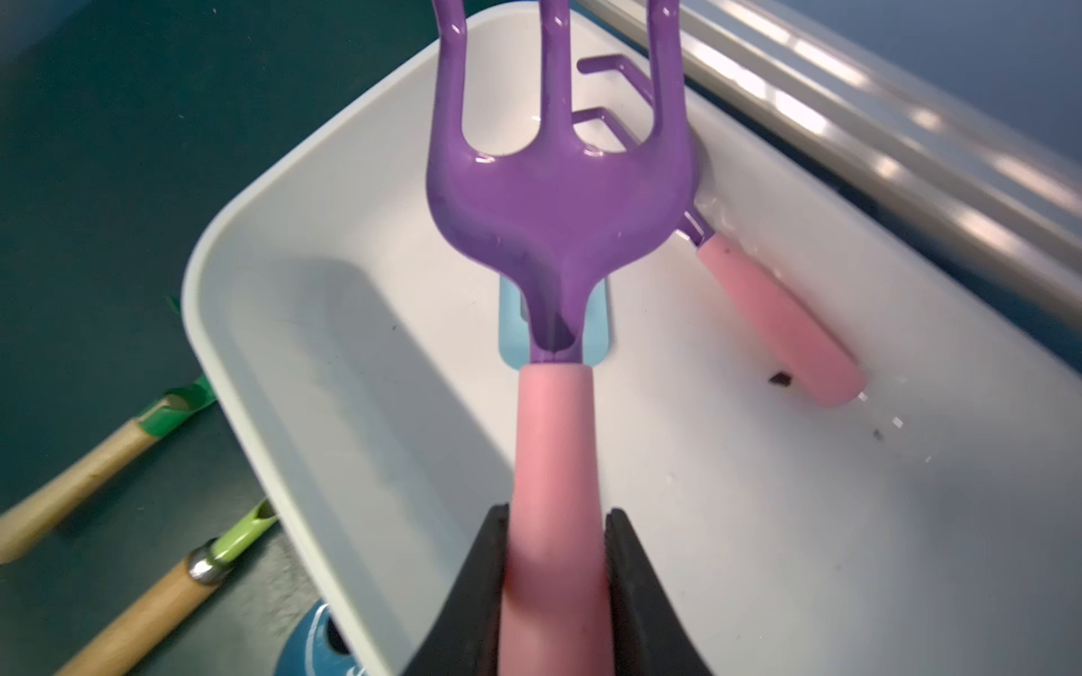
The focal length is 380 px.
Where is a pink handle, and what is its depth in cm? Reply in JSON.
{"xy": [554, 613], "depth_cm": 7.1}
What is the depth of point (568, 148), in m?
0.10
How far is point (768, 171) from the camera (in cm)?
17.8
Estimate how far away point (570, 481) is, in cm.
8.0
